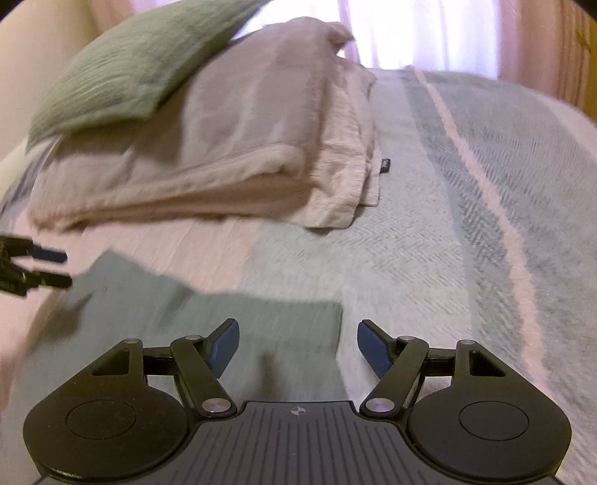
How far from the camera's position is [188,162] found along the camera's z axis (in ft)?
0.956

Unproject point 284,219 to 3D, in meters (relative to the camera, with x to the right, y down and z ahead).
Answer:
(-0.019, -0.039, 0.286)

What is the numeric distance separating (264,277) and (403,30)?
120.1 cm

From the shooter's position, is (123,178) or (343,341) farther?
(123,178)

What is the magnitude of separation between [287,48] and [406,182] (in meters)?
0.255

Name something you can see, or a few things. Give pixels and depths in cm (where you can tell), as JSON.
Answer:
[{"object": "bright curtain", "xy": [410, 29], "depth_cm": 79.4}, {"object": "bed cover", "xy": [466, 186]}, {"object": "green pillow", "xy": [130, 63], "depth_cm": 25.5}]

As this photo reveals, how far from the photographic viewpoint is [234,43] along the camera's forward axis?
1.114 feet

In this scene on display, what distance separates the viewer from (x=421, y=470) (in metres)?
0.036

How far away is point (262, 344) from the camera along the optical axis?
204mm

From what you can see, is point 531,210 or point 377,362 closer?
point 377,362

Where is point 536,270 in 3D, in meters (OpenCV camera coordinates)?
(0.215, 0.012, 0.188)

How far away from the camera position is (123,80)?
260mm

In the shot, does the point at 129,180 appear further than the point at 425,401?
Yes

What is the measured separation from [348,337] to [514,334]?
0.135m

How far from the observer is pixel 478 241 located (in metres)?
0.224

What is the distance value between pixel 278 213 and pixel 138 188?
20.7 centimetres

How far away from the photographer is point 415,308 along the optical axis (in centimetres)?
20.0

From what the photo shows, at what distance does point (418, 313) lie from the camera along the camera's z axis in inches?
7.76
